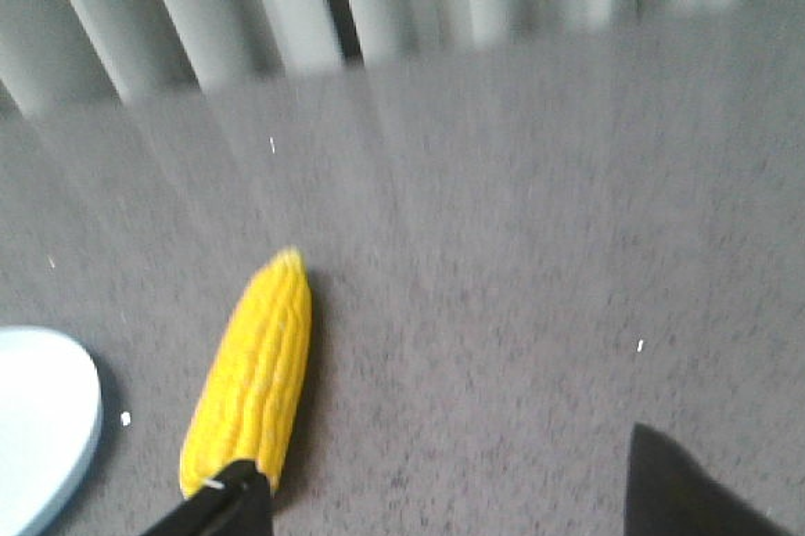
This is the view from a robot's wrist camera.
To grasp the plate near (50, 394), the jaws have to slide left.
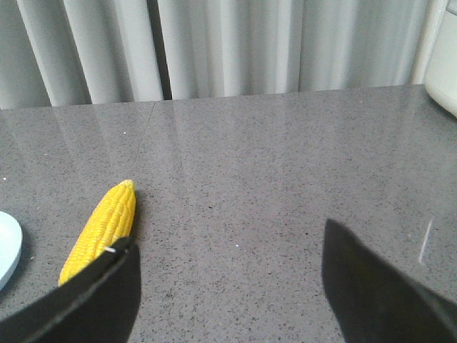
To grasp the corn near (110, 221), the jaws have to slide left.
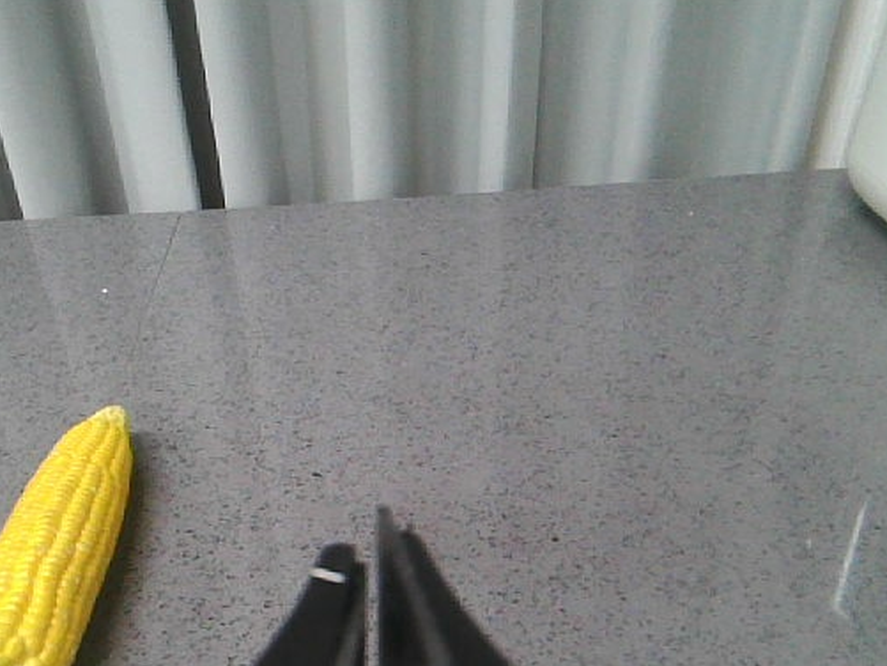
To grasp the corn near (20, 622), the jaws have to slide left.
